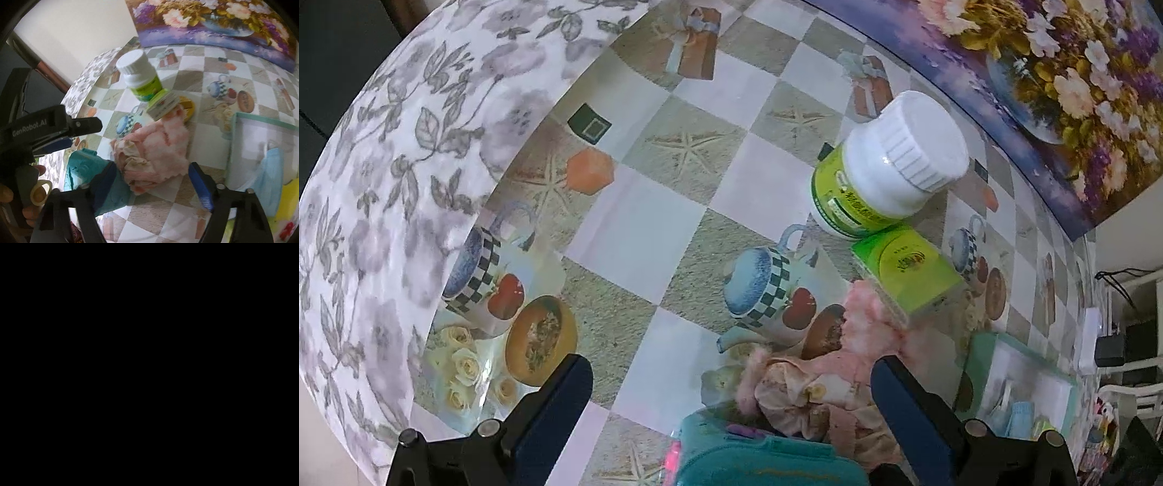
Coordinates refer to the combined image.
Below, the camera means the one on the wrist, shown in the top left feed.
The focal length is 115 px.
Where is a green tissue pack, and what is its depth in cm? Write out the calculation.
Location: (162, 106)
Edges: (148, 114), (174, 92)
Apparent size = sqrt((174 - 148)^2 + (114 - 92)^2) = 34 px
Physical size ≈ 4.6 cm
Depth = focal length * physical size / apparent size = 115 * 4.6 / 34 = 15.6 cm
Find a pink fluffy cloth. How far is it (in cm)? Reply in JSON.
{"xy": [155, 150], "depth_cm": 14.7}
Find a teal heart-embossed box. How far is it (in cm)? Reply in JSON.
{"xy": [84, 168], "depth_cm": 11.4}
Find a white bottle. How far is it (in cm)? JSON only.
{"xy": [140, 75], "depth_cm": 16.1}
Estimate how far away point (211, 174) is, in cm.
14.4
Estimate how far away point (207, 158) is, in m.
0.155
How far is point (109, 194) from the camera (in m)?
0.118
